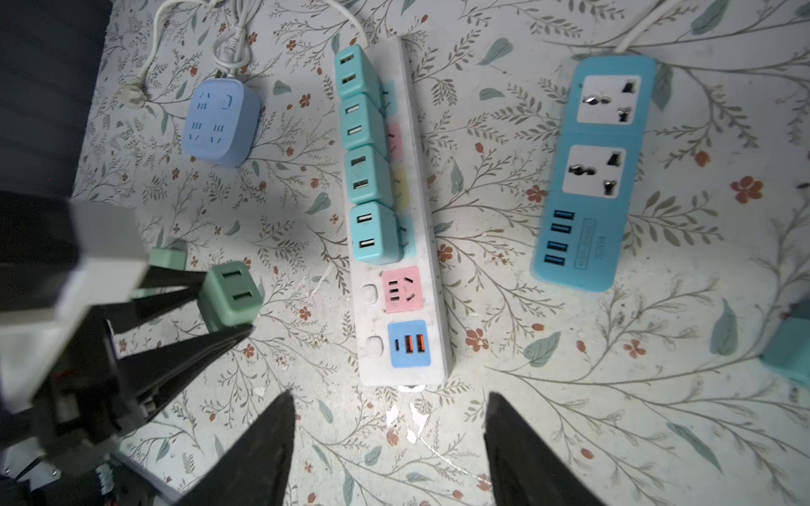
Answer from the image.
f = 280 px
Input: Measuring horizontal pixel position from the image's left edge, is the blue power strip at (592, 175) farther from that edge than the white power strip at (373, 363)?
Output: yes
Input: If a robot mixed up left and right and fetched what it thought was the left one of the blue cube socket and the white power strip at (373, 363) in this image, which would it bring, the white power strip at (373, 363) or the blue cube socket?
Output: the white power strip
Input: Turning the image 90 degrees counterclockwise, in which half would the blue cube socket land, top or bottom?
Output: bottom
Input: Which of the blue power strip at (592, 175) or the white power strip at (373, 363) would a wiper moving downward from the image's top border reach sooner?
Output: the blue power strip
